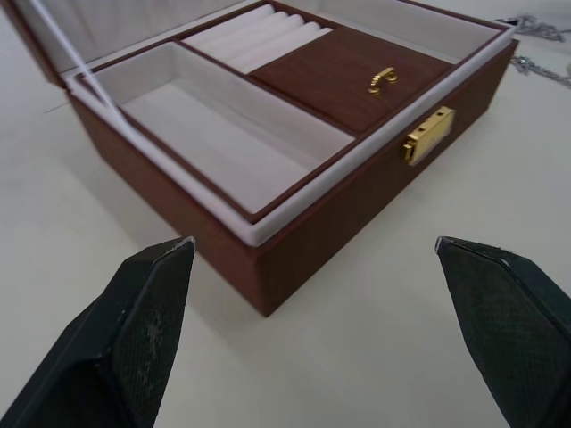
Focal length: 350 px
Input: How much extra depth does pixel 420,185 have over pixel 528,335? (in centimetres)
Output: around 14.5 cm
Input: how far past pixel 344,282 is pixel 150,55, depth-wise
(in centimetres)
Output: around 4.2 cm
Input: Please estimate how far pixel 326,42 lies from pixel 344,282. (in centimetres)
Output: around 14.3 cm
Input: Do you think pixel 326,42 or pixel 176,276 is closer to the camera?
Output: pixel 176,276
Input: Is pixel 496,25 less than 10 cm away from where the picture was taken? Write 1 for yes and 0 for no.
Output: 0
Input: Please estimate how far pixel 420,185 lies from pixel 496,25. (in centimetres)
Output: around 11.3 cm
